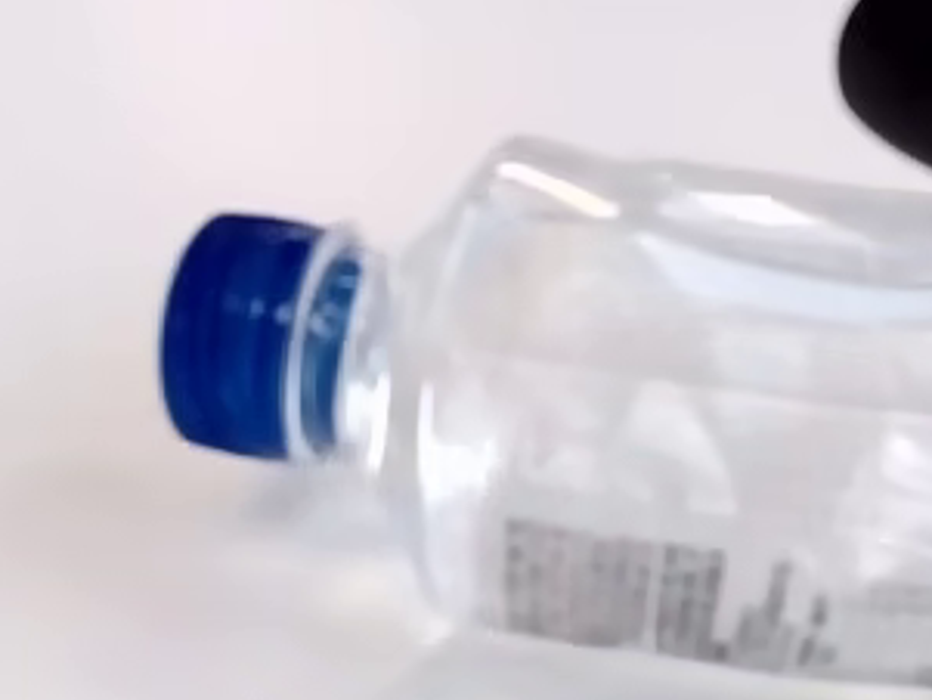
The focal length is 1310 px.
**A vertical line sweeps across the photo from right to left. Which does it reach last, the bottle @ <753, 422> or the blue cap @ <233, 323>?**
The blue cap

**Sweeping your gaze from the left side of the picture, which of the bottle @ <753, 422> or the blue cap @ <233, 323> would you notice earlier?**
The blue cap

